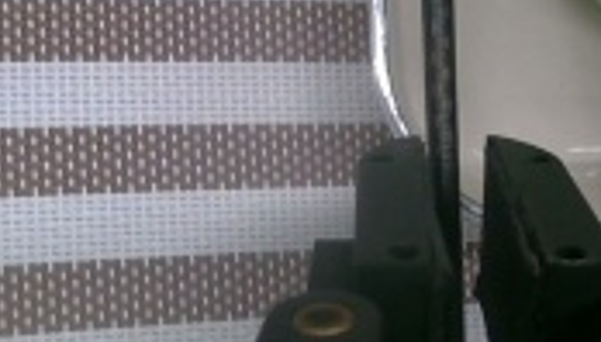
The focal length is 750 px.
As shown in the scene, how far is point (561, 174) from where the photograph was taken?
9.0 centimetres

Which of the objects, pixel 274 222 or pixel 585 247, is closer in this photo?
pixel 585 247

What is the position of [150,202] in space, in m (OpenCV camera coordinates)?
(-0.025, 0.005, 0.132)

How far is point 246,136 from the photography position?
5.31 inches

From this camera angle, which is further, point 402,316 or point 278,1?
point 278,1

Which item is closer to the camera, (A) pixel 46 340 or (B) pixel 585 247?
(B) pixel 585 247

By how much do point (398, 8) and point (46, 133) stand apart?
2.55 inches

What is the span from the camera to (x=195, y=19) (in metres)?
0.135

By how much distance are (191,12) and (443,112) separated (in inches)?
2.24

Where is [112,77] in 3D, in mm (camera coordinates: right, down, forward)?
(-32, -16, 133)

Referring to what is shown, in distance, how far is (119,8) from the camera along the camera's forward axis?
13.3cm

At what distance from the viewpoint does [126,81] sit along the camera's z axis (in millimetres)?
133

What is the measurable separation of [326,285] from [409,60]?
69 mm

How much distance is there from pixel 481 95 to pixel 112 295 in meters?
0.075

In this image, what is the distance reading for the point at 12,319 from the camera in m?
0.128

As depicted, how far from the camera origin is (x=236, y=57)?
136 millimetres

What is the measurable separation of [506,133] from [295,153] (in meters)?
0.040

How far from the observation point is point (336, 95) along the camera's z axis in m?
0.137

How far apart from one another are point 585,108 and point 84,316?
99mm

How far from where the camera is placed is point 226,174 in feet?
0.440

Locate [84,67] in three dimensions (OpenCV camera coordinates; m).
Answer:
(-0.036, -0.018, 0.132)
